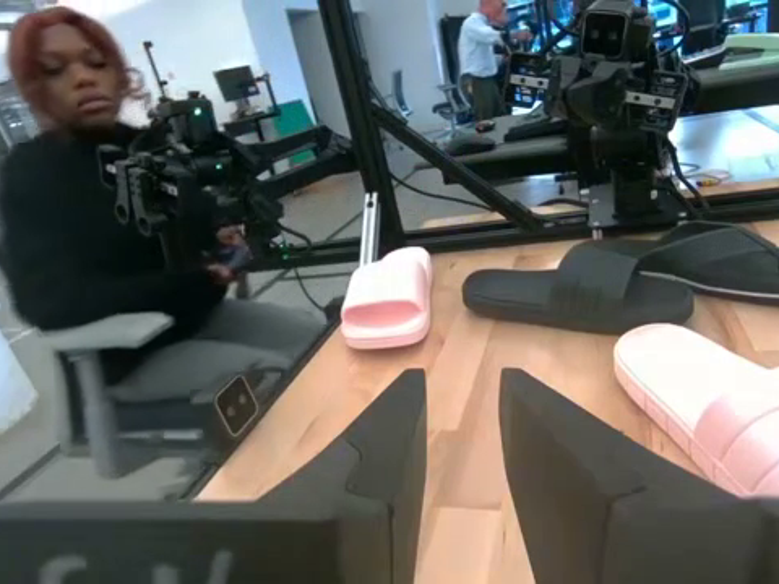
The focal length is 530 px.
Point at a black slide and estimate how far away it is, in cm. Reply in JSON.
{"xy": [591, 297], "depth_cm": 50.0}
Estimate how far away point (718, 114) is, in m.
0.997
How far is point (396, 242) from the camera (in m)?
0.824
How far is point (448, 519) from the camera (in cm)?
33.9
